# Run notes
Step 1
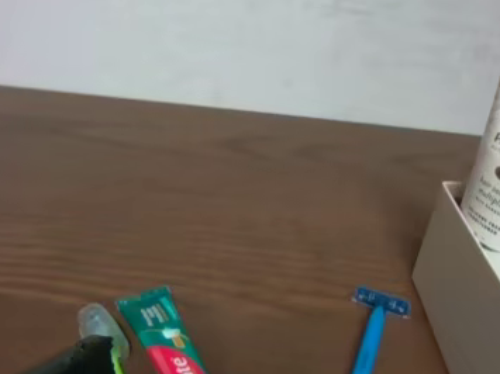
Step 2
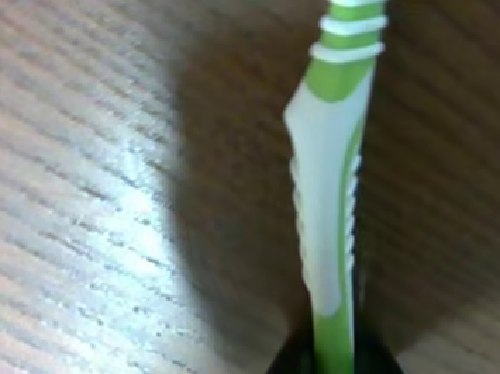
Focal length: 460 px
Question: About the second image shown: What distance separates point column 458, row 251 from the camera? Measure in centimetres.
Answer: Point column 458, row 251 sits about 7.9 cm away.

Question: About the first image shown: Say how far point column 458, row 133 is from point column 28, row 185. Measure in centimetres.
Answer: My estimate is 51.5 cm.

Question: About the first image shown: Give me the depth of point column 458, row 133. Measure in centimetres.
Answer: Point column 458, row 133 sits about 60.4 cm away.

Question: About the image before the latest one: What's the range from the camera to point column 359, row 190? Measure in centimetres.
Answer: Depth: 46.1 cm.

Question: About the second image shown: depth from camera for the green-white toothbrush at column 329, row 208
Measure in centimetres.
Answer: About 7.4 cm.

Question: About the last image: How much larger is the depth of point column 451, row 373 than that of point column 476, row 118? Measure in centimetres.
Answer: I'd say 2.2 cm.

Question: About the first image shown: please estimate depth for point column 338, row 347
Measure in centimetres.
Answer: Close to 29.4 cm.

